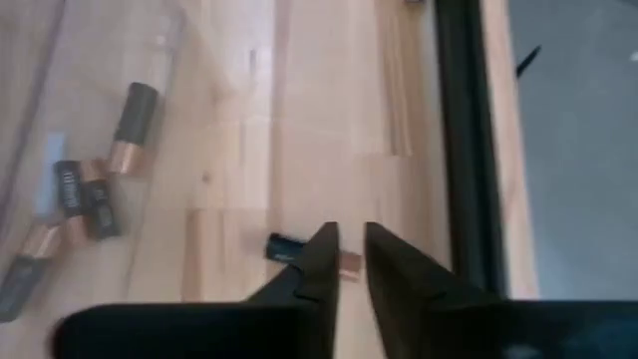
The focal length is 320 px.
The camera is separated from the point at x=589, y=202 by 95.5 cm.
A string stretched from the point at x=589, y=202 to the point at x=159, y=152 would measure 117.6 cm.
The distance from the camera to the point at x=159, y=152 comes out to 17.6 cm.
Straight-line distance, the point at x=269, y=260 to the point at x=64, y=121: 13.8 cm.
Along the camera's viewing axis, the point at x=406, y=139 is 18.0 cm out.
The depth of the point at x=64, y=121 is 17.8 cm.
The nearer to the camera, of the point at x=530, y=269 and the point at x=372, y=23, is the point at x=530, y=269.
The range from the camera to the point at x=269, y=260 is 16.8 cm.
